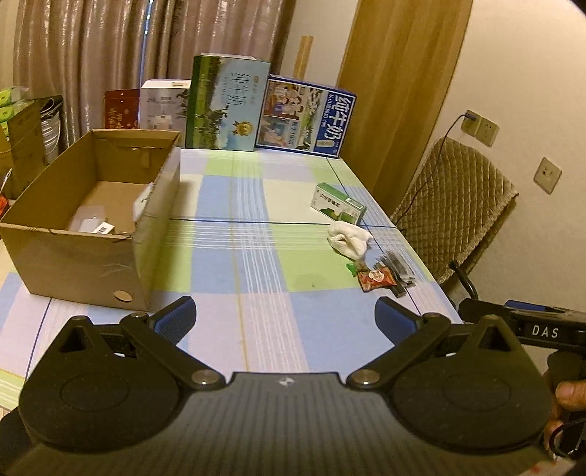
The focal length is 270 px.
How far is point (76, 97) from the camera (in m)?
1.15
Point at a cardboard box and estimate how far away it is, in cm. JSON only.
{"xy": [106, 169], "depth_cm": 50.9}
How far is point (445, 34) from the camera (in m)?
0.73
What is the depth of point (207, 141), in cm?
73.3
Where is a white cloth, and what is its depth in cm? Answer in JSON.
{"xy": [347, 238], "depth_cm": 49.3}
